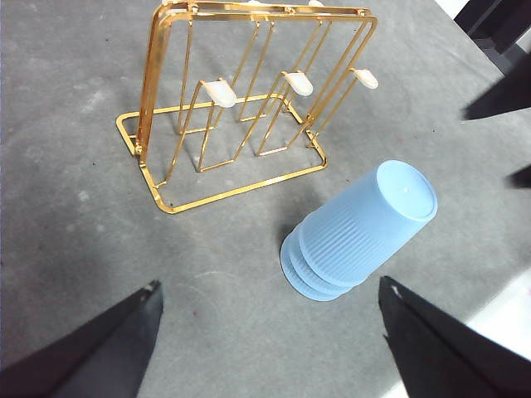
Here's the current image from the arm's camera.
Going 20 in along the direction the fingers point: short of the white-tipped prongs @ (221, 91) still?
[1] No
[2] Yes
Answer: [1]
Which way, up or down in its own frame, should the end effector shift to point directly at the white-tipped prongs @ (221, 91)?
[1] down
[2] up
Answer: [2]
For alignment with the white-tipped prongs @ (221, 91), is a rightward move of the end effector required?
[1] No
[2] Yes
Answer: [1]
